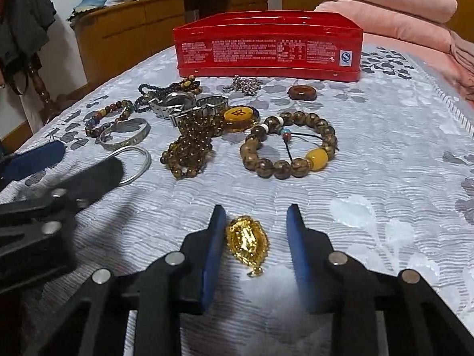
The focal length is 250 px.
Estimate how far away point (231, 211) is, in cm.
13.2
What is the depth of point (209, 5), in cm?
210.7
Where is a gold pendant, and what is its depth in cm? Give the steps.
Pixel: (248, 242)
Edges: (234, 257), (265, 231)
Apparent size = √((265 - 234)² + (257 - 231)²) = 40 px
True size ≈ 1.9 cm
Depth = focal length × true size / apparent size = 250 × 1.9 / 40 = 11.9 cm
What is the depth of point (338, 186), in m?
0.143
